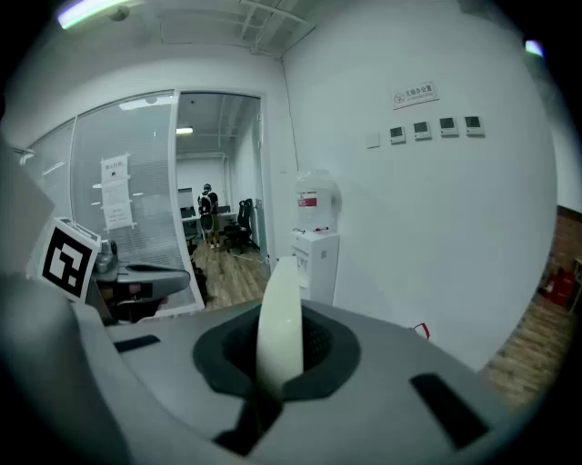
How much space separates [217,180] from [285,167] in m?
3.964

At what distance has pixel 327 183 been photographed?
88.2 centimetres

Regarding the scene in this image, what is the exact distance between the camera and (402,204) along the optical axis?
0.593 metres

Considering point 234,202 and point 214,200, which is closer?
point 214,200

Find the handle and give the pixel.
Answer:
(279, 318)

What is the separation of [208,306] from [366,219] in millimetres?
1750

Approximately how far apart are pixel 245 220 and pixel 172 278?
131.65 inches

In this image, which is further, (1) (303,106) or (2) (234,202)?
(2) (234,202)

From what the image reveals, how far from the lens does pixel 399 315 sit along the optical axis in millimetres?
628

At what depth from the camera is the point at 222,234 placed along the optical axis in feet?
11.851

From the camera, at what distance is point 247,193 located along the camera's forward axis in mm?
3190

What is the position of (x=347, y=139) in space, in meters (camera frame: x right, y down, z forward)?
(0.403, -0.624, 0.785)

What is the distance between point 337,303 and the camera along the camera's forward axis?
1099 mm

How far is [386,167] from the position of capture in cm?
62.9

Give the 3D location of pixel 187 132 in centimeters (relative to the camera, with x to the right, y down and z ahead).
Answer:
(-232.1, -229.6, 233.0)

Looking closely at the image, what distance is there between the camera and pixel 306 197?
0.914 m

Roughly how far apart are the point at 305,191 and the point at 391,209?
0.545 m

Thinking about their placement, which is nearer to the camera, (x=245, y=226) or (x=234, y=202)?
(x=245, y=226)
